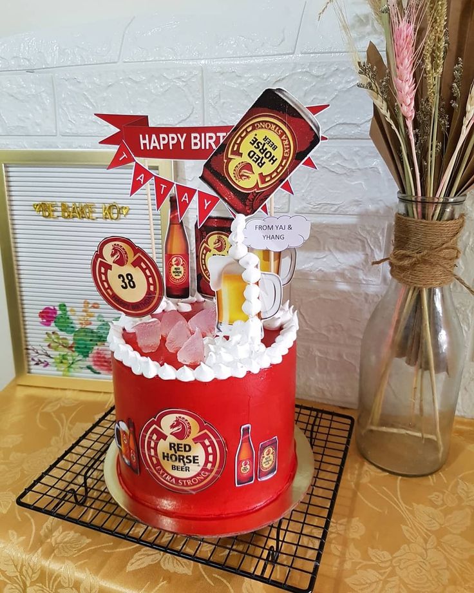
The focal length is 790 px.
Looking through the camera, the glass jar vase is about 73.4 cm away.
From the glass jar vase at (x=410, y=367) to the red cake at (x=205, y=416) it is 21.7 cm.
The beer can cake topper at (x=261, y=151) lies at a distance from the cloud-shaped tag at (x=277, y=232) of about 6.6 cm.
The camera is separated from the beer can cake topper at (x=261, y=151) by 64.1 cm.
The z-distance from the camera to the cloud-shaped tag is 64.0 cm.
